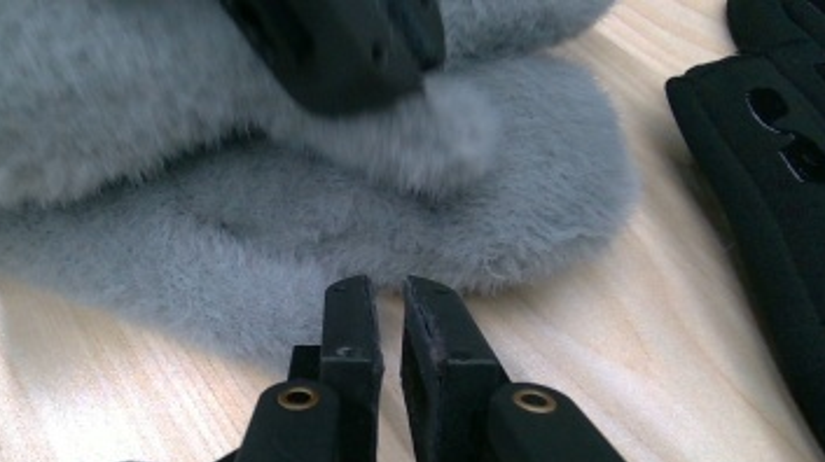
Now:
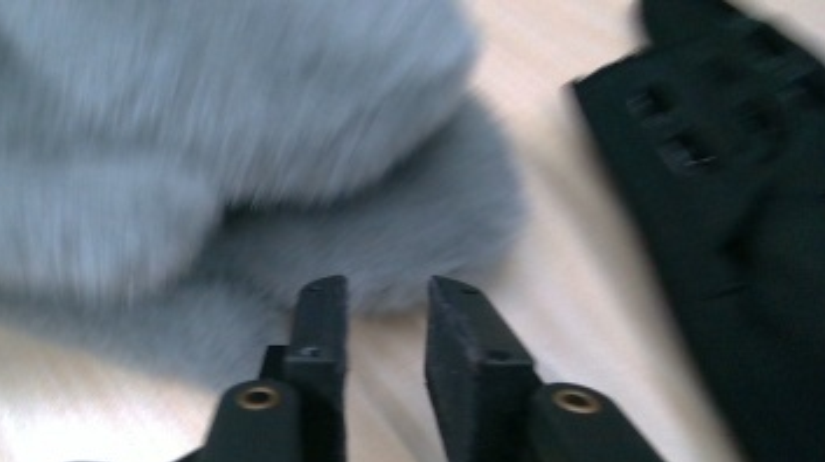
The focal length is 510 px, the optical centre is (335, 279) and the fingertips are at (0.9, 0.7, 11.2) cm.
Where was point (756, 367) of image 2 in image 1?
out of view
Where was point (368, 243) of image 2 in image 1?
[440, 224]
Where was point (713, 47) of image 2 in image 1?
[821, 52]
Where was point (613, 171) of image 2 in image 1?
[707, 178]
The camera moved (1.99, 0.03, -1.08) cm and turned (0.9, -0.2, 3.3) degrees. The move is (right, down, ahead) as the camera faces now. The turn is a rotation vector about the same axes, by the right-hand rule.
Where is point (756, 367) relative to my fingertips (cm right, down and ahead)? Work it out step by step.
Match in image 1: out of view, so can't triangulate
Depth ≈ 12.1 cm
Right of the camera = (x - centre x) · depth / focal length = (756 - 335) · 12.1 / 510 = 10.0 cm
Down from the camera = (y - centre y) · depth / focal length = (367 - 279) · 12.1 / 510 = 2.1 cm
Offset = (right, down, depth) - fingertips = (10.0, 2.1, 12.1) - (0.9, 0.7, 11.2) = (9.1, 1.4, 0.9) cm
Is that point where the fingertips would close? no
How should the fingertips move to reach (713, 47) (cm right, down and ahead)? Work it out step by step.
Match in image 1: (821, 52)
Lens distortion: small
Corrected for the turn = (821, 52) rotated by (-0.9, 0.2, -3.3) degrees = (807, 33)
Shift in x = 807 - 713 = 94 px
Pixels from centre = 807 - 335 = 472 px
Depth = (focal length · move right - pixels from centre · move ahead) / shift = (510 · 1.99 - 472 · (-1.08)) / 94 = (1014.9 - (-509.76)) / 94 = 1524.66 / 94 = 16.2 cm
Right of the camera ≈ 12.2 cm
Down from the camera ≈ -7.5 cm
Offset = (right, down, depth) - fingertips = (12.2, -7.5, 16.2) - (0.9, 0.7, 11.2) = (11.3, -8.2, 5.0) cm
Is that point where the fingertips would close? no
